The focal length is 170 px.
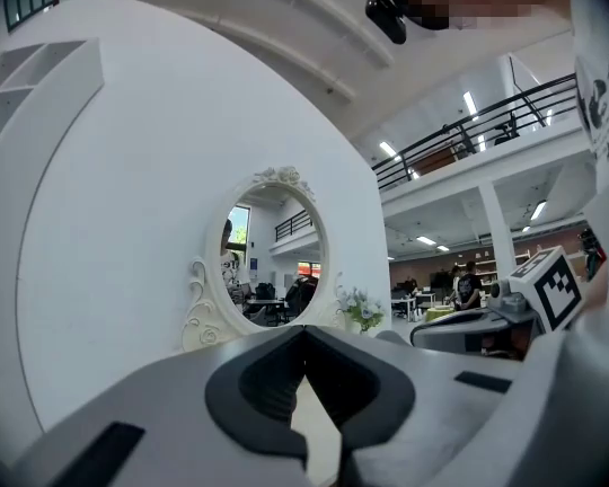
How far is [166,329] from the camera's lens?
15.25 inches

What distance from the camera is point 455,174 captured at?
6.602 feet

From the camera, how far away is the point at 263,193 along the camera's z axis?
662 millimetres

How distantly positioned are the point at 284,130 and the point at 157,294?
0.92 m

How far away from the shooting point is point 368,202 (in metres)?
1.16

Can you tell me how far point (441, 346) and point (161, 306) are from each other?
622 mm

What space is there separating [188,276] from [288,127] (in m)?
0.87

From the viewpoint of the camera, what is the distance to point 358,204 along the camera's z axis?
105.1 cm

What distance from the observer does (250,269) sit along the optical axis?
59.2 centimetres

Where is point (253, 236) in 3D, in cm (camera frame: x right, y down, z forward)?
(-19.3, -2.8, 62.3)

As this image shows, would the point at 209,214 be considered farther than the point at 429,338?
Yes

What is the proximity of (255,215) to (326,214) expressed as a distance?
0.35 metres

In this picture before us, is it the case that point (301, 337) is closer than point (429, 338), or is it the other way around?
point (301, 337)

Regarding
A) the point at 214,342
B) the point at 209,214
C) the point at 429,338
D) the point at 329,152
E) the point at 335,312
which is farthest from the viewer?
the point at 329,152

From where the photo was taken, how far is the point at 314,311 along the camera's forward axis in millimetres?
677

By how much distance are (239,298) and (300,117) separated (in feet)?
3.50

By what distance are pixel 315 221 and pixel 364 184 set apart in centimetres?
66.5

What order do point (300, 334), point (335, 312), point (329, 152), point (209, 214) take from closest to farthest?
point (300, 334)
point (209, 214)
point (335, 312)
point (329, 152)

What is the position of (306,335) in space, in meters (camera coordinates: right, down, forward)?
(0.001, 0.060, 0.103)

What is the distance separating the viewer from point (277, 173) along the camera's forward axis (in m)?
0.68

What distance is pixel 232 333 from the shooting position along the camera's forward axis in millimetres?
480

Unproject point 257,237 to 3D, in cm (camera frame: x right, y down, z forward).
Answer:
(-17.8, -2.4, 63.3)

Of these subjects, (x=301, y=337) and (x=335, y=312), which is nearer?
(x=301, y=337)
